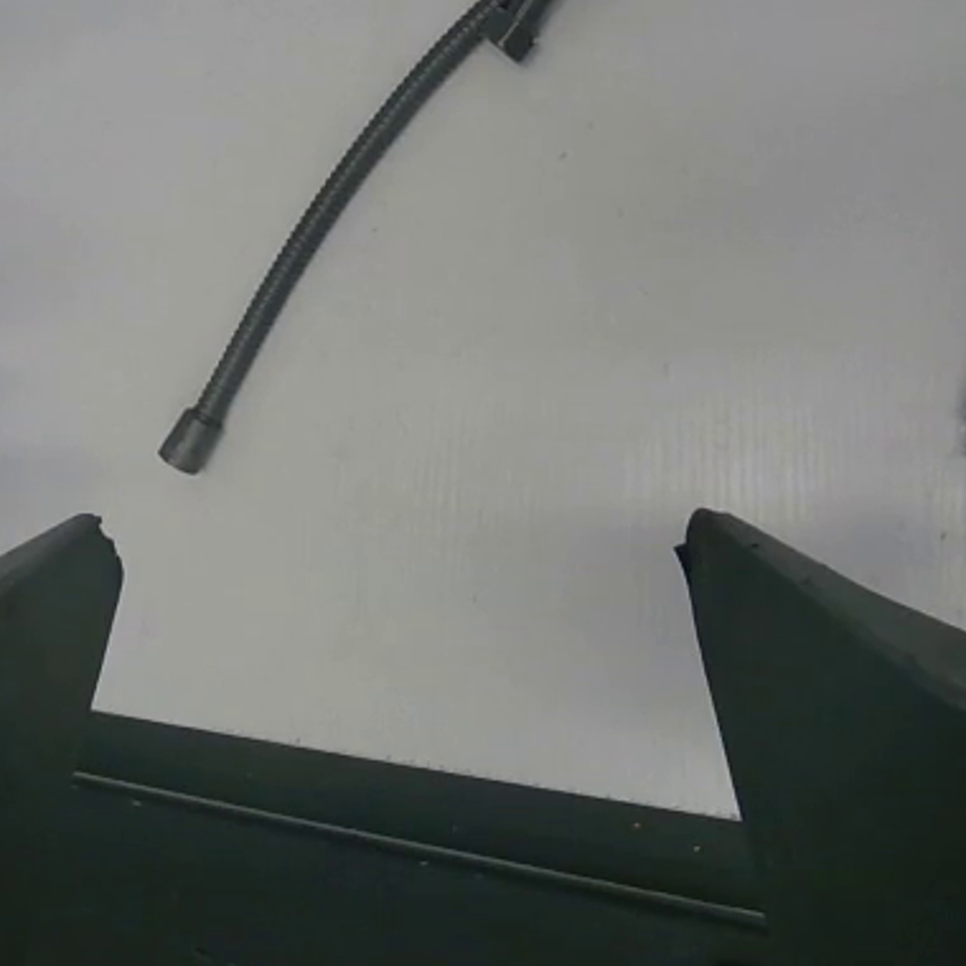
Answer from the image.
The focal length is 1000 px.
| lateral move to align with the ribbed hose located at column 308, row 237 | 4.5 cm left |
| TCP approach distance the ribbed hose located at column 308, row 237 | 26.8 cm |
